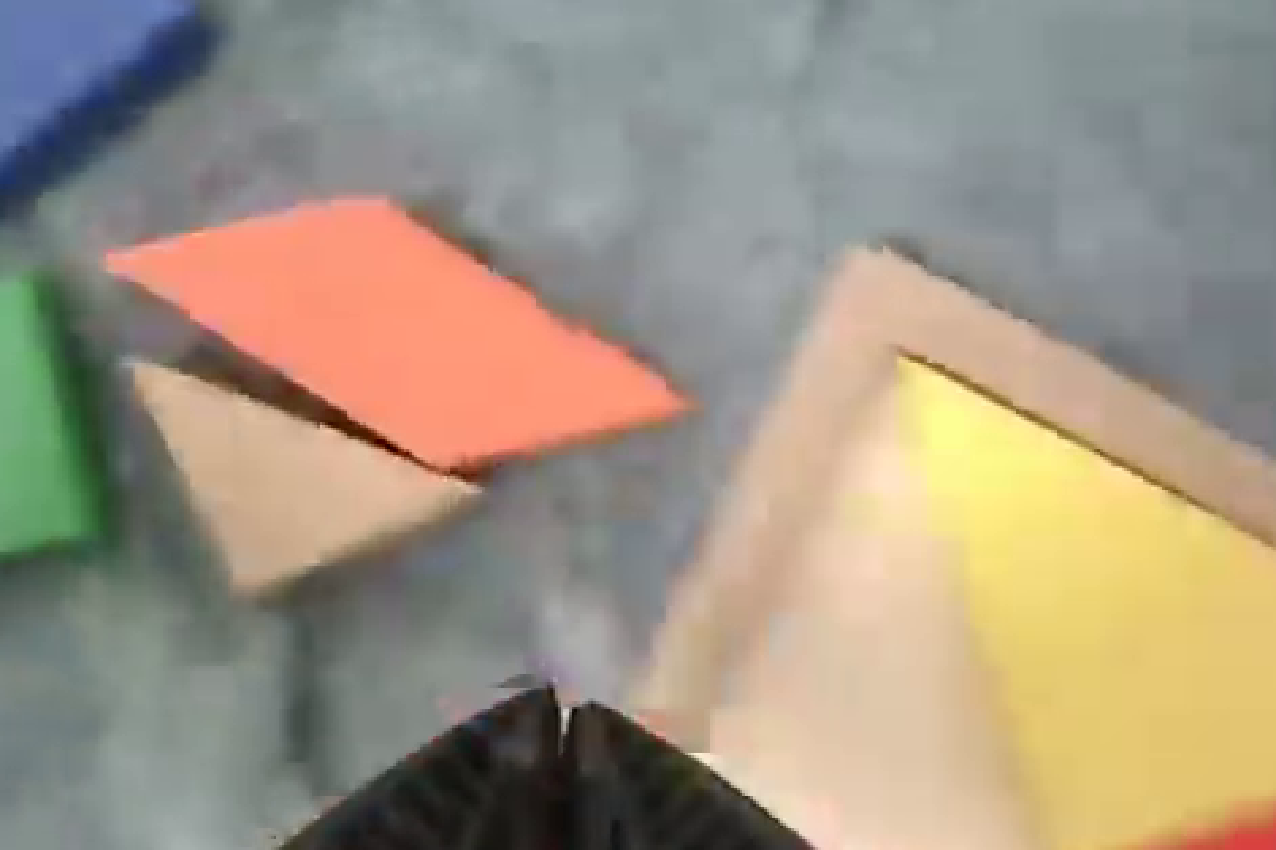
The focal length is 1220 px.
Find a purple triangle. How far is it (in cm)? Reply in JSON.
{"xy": [31, 25], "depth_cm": 15.3}
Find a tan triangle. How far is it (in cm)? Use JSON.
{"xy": [272, 488], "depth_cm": 15.6}
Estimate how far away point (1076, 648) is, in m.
0.157
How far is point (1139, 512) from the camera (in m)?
0.157
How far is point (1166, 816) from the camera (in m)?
0.158
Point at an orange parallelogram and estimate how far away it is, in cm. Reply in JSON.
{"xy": [391, 318], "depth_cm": 15.4}
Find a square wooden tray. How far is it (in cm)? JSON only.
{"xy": [776, 469], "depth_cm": 15.7}
